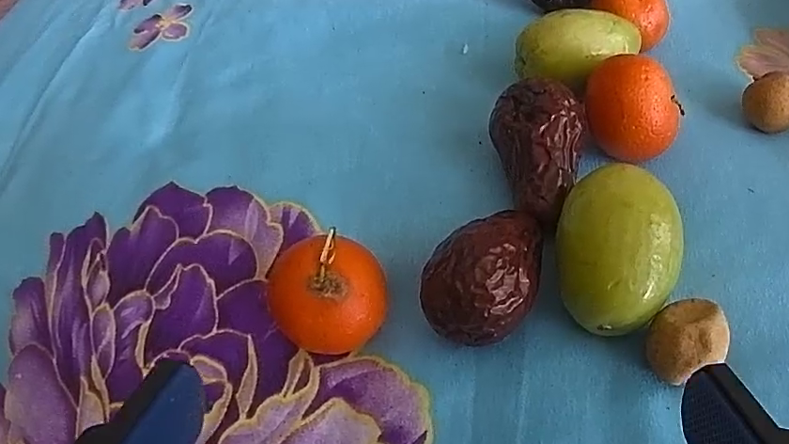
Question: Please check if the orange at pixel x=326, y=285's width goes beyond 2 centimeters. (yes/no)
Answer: yes

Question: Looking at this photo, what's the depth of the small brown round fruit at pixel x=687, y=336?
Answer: 14.5 centimeters

